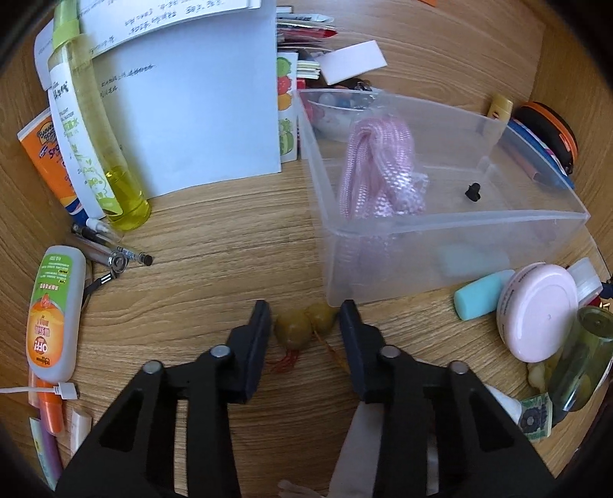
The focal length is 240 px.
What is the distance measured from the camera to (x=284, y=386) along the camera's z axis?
101mm

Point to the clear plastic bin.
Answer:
(441, 230)

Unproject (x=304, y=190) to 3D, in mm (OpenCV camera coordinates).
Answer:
(-2, -46, 189)

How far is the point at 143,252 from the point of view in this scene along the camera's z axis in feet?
0.463

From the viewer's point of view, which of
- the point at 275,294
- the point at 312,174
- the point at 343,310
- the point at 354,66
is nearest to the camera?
the point at 312,174

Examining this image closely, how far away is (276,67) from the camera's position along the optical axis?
0.131 meters

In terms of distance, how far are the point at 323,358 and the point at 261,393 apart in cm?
3.7

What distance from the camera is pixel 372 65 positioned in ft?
0.579

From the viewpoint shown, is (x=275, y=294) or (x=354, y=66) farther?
(x=354, y=66)

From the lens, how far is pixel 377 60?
0.173 meters

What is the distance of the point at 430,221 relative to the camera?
2.85 inches

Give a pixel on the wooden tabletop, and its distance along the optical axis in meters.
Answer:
[230, 238], 0.158 meters

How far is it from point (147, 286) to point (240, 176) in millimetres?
123

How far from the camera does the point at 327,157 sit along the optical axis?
21.8cm

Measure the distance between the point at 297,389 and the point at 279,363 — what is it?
0.016 metres

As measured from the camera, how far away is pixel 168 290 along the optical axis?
13.0 cm

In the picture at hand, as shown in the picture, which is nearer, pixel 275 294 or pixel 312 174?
pixel 312 174

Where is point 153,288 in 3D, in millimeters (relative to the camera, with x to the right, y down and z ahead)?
(-102, 27, 131)

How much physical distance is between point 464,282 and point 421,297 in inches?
1.58
